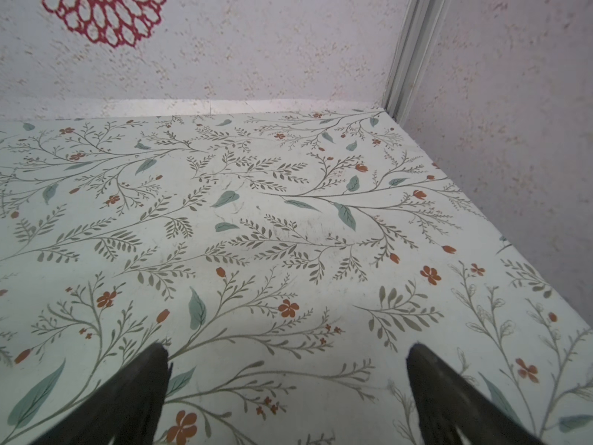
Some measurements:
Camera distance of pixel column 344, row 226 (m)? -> Maybe 0.251 m.
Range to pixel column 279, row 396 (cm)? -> Roughly 15.3 cm.
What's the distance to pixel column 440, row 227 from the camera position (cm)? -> Roughly 25.6 cm from the viewpoint.
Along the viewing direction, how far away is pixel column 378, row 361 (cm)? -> Maybe 17.1 cm.
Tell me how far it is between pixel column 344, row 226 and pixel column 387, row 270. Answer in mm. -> Approximately 56 mm.
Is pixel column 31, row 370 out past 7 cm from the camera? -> yes
